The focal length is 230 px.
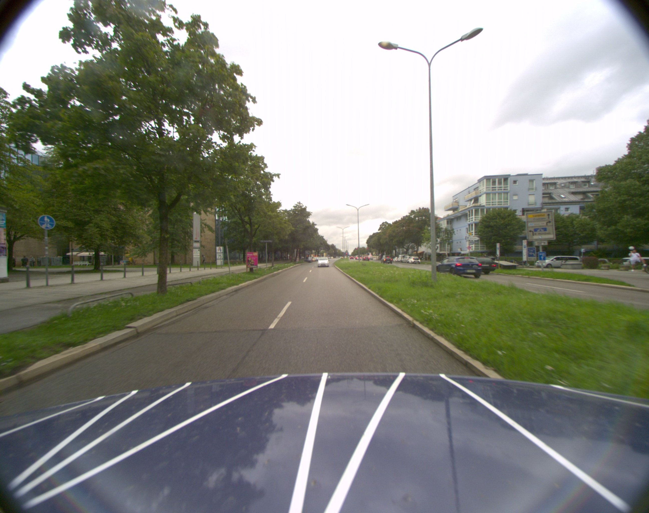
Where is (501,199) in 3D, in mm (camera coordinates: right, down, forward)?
(32880, -11061, 42584)

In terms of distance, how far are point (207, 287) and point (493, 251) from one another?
48.8 metres

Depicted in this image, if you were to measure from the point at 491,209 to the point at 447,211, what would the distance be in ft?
55.0

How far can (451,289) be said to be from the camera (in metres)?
8.88

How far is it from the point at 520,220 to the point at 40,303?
53.1m

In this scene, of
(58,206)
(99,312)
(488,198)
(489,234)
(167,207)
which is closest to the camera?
(99,312)

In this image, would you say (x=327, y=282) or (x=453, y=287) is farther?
(x=327, y=282)

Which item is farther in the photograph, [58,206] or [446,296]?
[58,206]

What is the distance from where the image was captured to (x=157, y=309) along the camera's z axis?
668 cm

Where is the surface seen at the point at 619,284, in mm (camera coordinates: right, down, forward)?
(14567, 1253, 11321)

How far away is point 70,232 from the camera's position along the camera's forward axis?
64.5 feet

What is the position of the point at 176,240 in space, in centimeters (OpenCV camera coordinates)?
(-2267, -283, 3465)

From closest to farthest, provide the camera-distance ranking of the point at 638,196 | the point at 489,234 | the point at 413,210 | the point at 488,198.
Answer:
1. the point at 638,196
2. the point at 489,234
3. the point at 488,198
4. the point at 413,210

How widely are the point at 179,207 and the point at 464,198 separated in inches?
2348

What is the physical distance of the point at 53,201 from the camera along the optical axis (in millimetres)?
19090

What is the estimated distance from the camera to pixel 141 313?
622cm

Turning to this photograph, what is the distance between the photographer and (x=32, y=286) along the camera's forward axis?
11.1 m

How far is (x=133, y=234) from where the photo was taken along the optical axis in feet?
73.8

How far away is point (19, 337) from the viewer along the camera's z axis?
4.72 meters

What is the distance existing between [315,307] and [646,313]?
30.3 ft

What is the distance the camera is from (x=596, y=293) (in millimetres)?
9838

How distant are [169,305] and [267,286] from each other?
629 cm

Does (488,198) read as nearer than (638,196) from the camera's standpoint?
No
